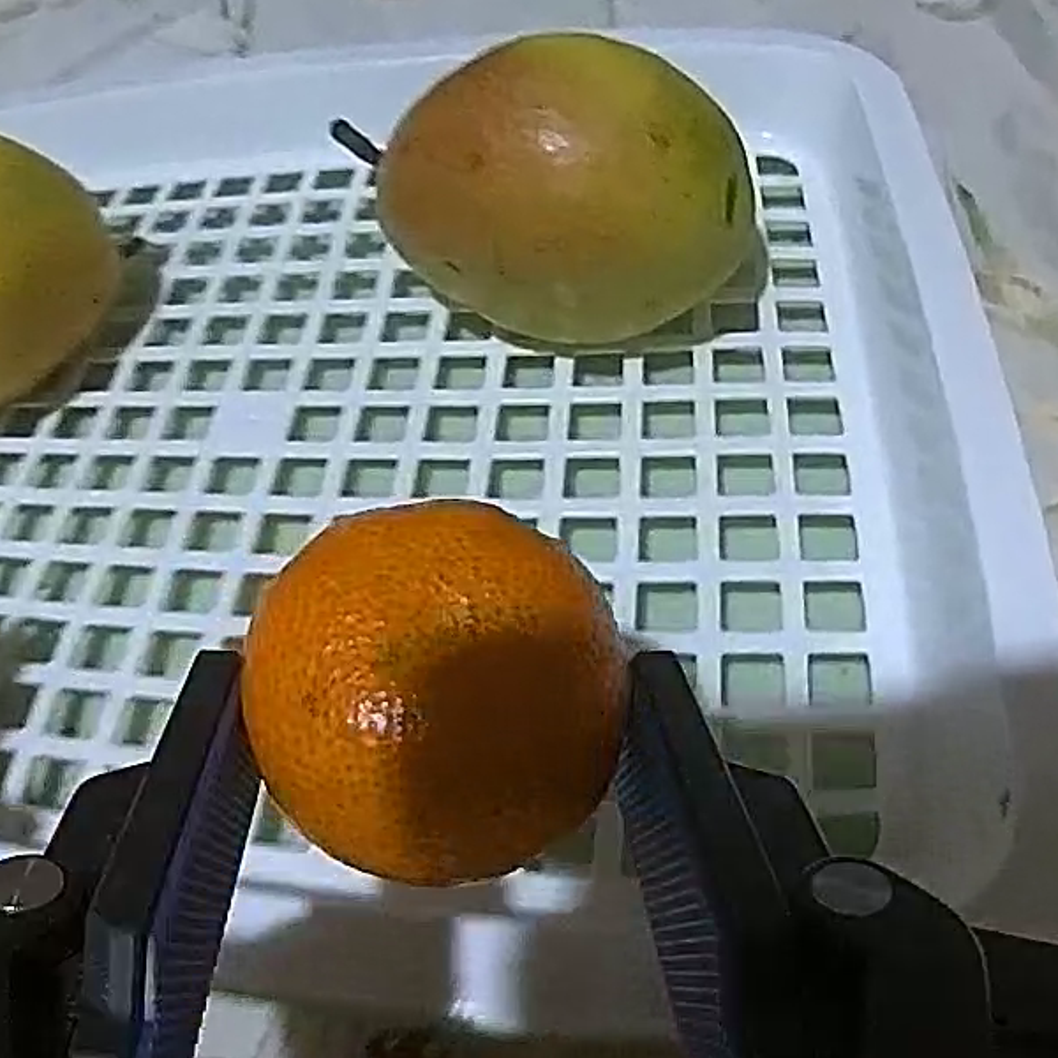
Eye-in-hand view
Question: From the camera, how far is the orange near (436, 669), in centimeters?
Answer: 9.9

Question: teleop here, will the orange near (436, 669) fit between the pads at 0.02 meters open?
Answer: no

